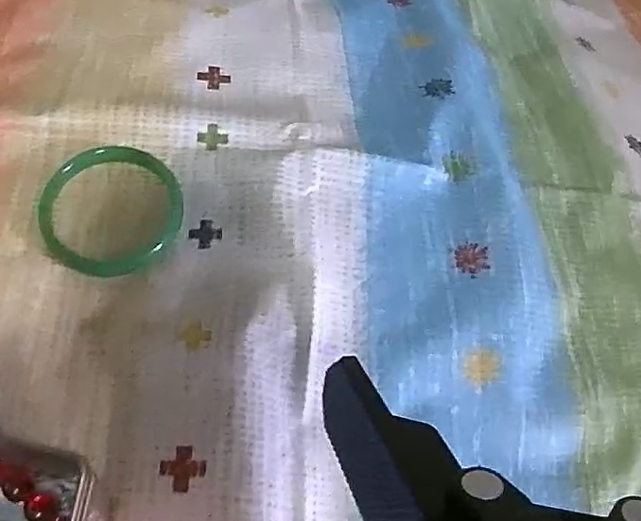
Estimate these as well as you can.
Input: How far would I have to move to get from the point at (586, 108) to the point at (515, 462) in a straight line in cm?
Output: 27.7
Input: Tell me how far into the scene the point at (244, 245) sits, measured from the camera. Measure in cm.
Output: 27.7
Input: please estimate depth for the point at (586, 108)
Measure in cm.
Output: 40.6
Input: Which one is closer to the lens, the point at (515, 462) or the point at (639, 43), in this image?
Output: point at (515, 462)
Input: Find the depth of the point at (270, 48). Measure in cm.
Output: 35.0
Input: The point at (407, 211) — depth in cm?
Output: 30.8
